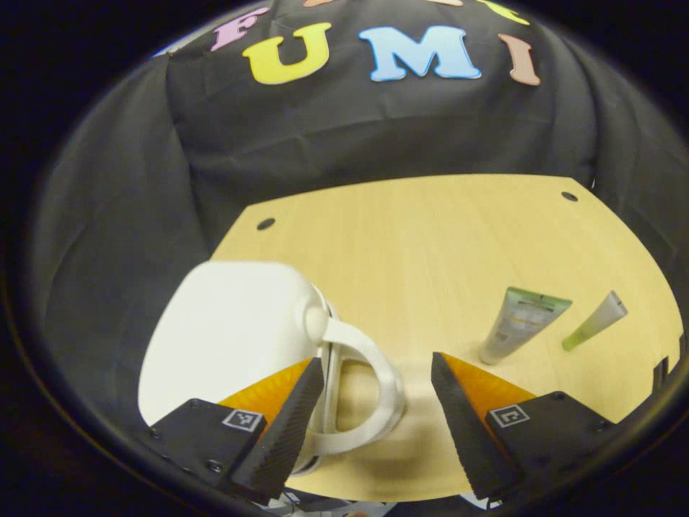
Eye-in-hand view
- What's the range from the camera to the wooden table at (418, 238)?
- 469 millimetres
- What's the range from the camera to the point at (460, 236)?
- 440 millimetres
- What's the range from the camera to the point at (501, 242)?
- 395 millimetres
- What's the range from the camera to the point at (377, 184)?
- 702 millimetres
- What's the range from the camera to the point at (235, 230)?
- 701 millimetres
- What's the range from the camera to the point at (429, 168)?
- 816 millimetres
